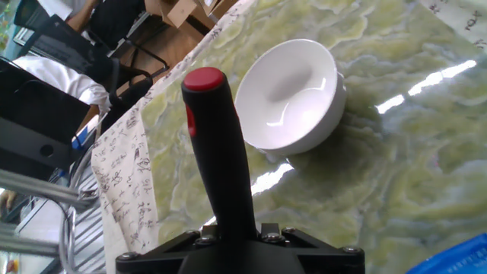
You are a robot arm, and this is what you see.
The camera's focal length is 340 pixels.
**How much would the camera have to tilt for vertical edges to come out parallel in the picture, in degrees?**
44

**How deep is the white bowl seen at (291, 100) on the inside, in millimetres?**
72

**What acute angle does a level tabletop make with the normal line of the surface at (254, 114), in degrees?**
26

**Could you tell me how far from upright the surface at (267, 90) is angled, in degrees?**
27

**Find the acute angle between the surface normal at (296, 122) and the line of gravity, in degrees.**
3

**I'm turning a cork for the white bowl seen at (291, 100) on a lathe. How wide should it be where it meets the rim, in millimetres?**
173

